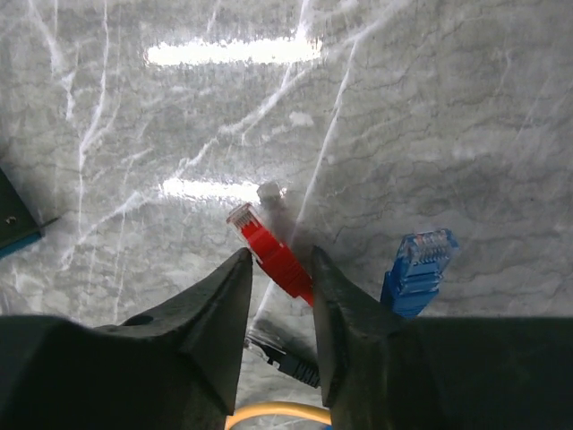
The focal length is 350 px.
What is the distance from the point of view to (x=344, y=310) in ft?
0.270

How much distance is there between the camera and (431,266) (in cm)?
11.7

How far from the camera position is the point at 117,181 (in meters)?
0.165

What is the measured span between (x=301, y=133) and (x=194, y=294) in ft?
0.234

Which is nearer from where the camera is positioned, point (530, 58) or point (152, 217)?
point (530, 58)

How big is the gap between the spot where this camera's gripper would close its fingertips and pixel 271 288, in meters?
0.023

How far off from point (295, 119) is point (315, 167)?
2.0 centimetres

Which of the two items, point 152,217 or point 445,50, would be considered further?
point 152,217

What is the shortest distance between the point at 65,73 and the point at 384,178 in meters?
0.143

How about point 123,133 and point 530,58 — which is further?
point 123,133

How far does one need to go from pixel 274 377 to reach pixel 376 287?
0.081 m

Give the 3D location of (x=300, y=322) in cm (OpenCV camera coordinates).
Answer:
(0.3, 5.2, 16.7)

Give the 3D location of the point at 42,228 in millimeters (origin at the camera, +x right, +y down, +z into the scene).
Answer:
(-138, 9, 191)

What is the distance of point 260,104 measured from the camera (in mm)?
133

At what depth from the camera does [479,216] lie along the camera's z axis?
0.415 feet

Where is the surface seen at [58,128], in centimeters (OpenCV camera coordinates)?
(-11.0, -4.0, 16.3)

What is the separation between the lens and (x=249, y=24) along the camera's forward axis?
124mm

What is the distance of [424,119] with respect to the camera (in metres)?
0.120

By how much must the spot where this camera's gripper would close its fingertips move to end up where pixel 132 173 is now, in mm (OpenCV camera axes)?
(-69, -37, 12)

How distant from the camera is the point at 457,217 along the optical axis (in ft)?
0.423

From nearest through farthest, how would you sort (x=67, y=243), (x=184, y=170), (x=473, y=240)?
(x=473, y=240) < (x=184, y=170) < (x=67, y=243)

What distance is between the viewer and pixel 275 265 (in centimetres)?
13.7

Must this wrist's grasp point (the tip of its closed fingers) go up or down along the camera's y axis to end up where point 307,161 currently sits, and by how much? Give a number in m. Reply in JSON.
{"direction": "up", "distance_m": 0.038}

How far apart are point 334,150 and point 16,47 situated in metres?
0.147

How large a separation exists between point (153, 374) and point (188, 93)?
11.5 cm

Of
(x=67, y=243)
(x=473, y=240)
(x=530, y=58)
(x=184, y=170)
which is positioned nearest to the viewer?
(x=530, y=58)

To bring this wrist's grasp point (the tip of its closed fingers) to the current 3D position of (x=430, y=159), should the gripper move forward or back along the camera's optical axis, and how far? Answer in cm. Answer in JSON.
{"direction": "back", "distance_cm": 2.5}
